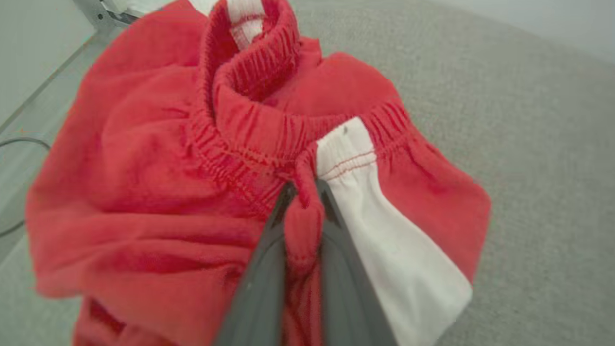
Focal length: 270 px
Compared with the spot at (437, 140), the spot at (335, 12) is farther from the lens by 2.3 inches.
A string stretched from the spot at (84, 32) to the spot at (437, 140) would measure 33.7 inches.
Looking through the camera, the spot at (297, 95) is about 5.4 inches away.
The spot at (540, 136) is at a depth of 5.8 inches.
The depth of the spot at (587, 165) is 5.5 inches.
